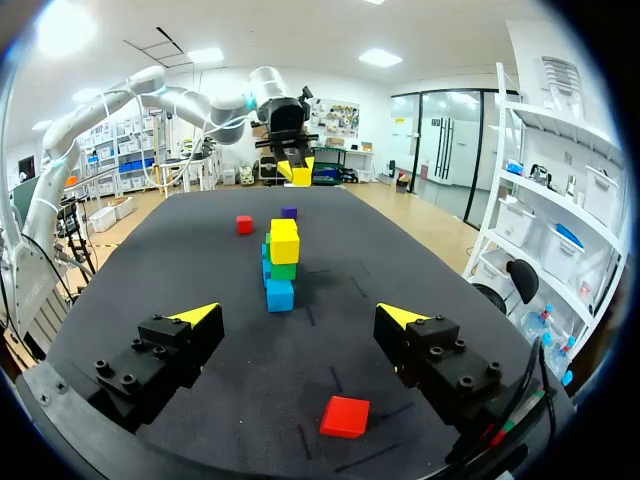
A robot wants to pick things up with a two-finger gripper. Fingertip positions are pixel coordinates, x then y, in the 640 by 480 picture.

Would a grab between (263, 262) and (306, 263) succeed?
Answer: Yes

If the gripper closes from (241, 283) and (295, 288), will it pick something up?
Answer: No

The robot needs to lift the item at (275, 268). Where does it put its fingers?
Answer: [[262, 255], [305, 254]]

